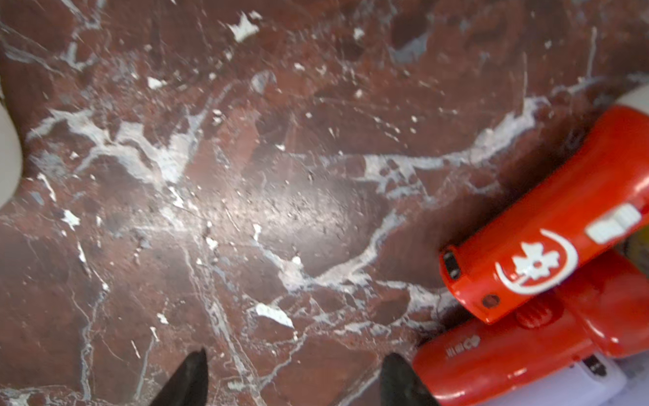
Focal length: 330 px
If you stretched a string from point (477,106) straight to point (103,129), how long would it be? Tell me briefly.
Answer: ~0.188 m
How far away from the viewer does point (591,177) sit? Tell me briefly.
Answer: 0.152 m, roughly.
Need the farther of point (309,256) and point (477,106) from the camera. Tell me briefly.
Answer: Point (309,256) is more distant.
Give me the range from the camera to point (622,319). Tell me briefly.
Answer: The camera is 0.174 m from point (622,319).
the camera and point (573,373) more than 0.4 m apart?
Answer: No.
